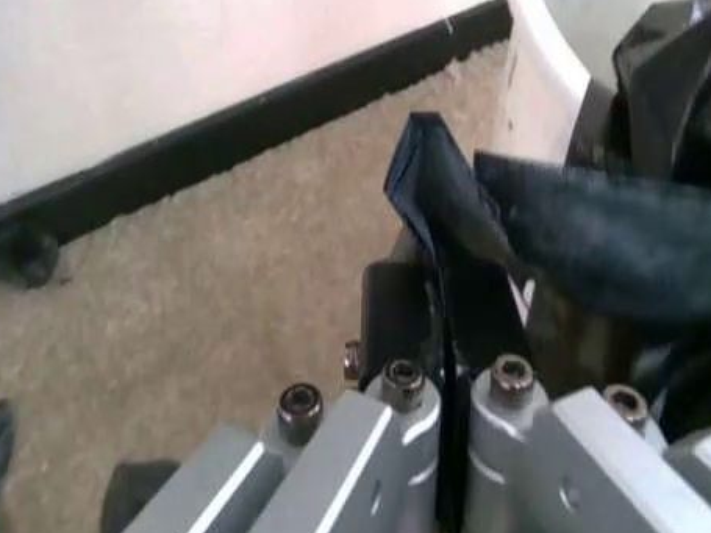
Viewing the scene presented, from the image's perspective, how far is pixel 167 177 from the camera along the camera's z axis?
481 mm

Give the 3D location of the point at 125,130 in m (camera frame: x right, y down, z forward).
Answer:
(-0.195, -0.087, 0.439)

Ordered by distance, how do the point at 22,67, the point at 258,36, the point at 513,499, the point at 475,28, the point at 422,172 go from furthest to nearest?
the point at 475,28, the point at 258,36, the point at 22,67, the point at 422,172, the point at 513,499

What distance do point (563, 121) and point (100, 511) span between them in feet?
1.15

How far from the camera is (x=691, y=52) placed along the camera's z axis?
114 mm

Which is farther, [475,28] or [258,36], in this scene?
[475,28]

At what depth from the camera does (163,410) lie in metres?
0.40

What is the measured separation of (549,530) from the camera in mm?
81

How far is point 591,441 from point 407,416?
0.102ft

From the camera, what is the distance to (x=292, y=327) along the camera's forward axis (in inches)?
17.24

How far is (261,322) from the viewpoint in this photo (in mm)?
438

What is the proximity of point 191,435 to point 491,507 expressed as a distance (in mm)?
337

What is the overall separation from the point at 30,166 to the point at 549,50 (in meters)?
0.40

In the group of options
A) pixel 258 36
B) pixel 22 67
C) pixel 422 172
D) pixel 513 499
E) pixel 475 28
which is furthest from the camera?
pixel 475 28

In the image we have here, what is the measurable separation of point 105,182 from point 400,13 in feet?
1.04

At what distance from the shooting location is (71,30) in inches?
14.61

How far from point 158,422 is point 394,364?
1.120 feet

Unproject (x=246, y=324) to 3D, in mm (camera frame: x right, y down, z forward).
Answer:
(-91, 37, 436)

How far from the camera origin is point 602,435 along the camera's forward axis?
0.07 meters

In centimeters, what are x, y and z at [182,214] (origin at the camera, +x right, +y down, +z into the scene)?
(-16.2, -3.6, 48.4)

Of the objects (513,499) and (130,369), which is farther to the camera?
(130,369)

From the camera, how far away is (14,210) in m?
0.42
